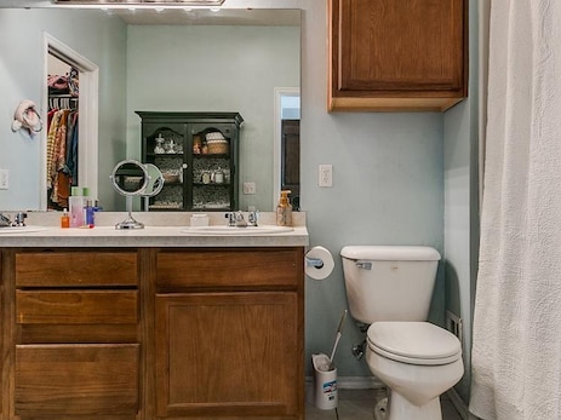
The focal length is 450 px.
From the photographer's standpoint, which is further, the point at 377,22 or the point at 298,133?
the point at 298,133

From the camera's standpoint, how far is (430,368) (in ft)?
5.05

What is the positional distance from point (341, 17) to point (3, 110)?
172 cm

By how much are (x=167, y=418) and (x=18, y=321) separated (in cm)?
67

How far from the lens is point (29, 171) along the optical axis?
231cm

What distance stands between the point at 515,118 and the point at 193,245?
1244 mm

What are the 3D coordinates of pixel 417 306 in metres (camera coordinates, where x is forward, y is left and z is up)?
(2.01, -0.63, -0.44)

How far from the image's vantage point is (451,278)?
210 centimetres

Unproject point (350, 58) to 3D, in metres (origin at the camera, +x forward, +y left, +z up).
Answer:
(1.88, -0.30, 0.65)

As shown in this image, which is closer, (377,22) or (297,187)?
(377,22)

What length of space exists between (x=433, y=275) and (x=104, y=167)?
66.1 inches

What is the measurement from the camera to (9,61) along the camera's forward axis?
2.30m

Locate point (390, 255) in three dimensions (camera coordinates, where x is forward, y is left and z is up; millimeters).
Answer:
(2004, -504, -208)

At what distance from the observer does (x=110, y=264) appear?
176 centimetres

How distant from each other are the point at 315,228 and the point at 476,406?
1.05 m

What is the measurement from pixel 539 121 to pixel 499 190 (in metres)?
0.36

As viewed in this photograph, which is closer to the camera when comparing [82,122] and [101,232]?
[101,232]

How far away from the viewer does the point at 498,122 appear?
158cm

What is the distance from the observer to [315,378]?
6.88 feet

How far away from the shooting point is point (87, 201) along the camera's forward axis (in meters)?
2.29

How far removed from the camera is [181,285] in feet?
5.76
